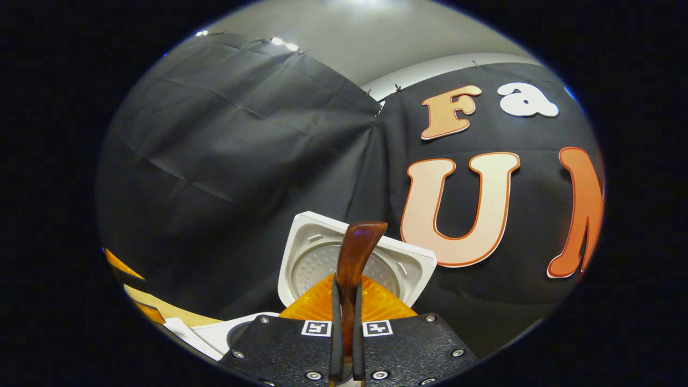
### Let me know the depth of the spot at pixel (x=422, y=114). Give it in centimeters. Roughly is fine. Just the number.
55

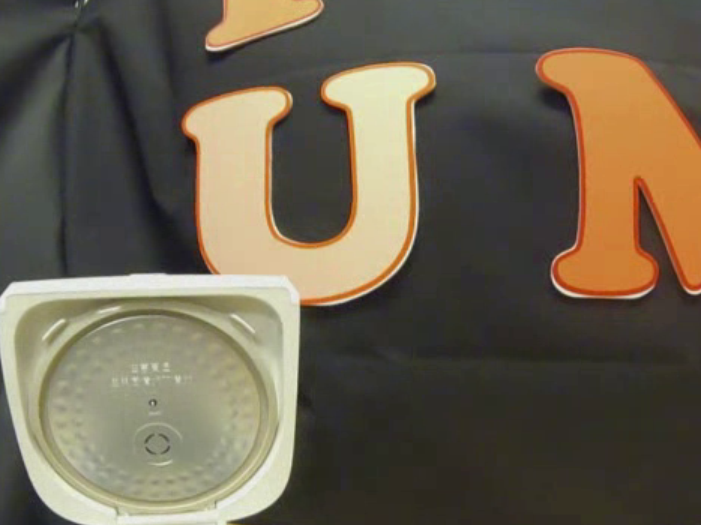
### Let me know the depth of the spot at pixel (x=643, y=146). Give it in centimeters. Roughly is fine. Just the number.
43

